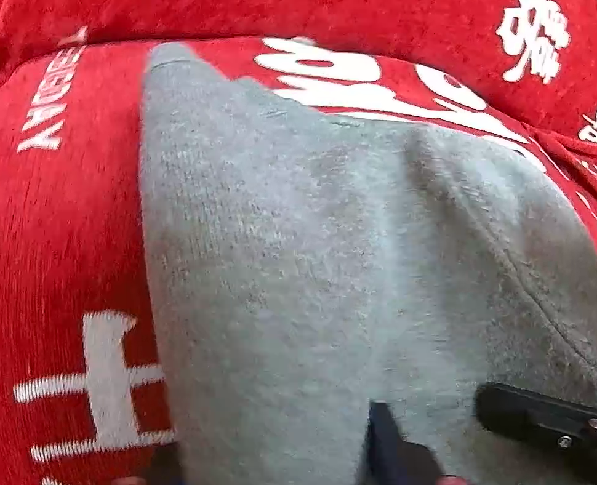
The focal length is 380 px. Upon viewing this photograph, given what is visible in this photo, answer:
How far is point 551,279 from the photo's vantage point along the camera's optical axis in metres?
0.139

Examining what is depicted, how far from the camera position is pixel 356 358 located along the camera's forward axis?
4.14 inches

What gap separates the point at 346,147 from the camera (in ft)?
0.597

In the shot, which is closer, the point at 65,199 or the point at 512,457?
the point at 512,457

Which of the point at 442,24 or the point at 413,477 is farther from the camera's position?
the point at 442,24

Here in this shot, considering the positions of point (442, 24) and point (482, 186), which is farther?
point (442, 24)

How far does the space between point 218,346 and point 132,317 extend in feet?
0.236

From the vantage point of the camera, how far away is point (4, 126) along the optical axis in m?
0.222

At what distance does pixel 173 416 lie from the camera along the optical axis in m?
0.091

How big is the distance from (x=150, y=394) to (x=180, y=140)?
9.5 cm

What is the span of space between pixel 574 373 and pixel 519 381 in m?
0.026

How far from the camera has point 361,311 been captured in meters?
0.115

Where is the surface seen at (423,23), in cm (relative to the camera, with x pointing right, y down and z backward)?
(14.6, -27.1, -38.6)

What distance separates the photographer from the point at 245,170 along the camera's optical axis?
131 mm

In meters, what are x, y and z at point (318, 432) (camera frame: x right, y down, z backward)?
(0.005, 0.049, -0.089)

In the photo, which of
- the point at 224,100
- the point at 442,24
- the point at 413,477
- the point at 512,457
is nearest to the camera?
the point at 413,477

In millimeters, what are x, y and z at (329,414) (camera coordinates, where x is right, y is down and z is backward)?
(8, 45, -93)

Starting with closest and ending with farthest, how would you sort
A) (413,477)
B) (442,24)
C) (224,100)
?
(413,477) → (224,100) → (442,24)

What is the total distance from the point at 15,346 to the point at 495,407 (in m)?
0.197

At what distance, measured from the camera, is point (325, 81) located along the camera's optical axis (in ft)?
1.156

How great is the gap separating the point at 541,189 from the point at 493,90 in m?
0.411

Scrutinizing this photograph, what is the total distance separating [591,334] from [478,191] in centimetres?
8.4

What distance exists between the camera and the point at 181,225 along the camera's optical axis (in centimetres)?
11.1
